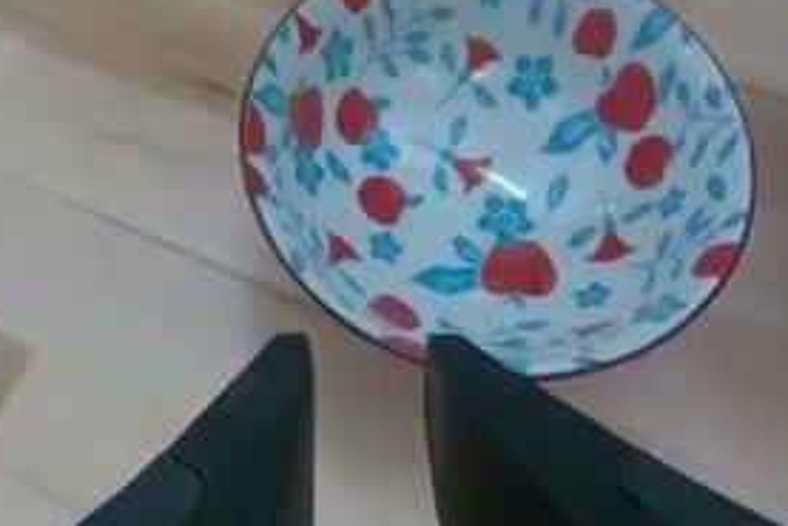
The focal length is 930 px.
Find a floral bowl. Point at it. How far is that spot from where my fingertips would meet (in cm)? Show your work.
Where the fingertips would meet: pixel (369, 364), depth ≈ 10.9 cm
Floral bowl: pixel (499, 163), depth ≈ 26.4 cm
Forward = object depth - fingertip depth = 26.4 - 10.9 = 15.5 cm
Right of the fingertips ≈ 5.2 cm
Down from the fingertips ≈ -3.1 cm
Distance = √(forward² + right² + down²) = √(15.5² + 5.2² + (-3.1)²) = 16.6 cm
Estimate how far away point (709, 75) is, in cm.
22.5
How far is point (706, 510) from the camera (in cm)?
6.4
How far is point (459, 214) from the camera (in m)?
0.258
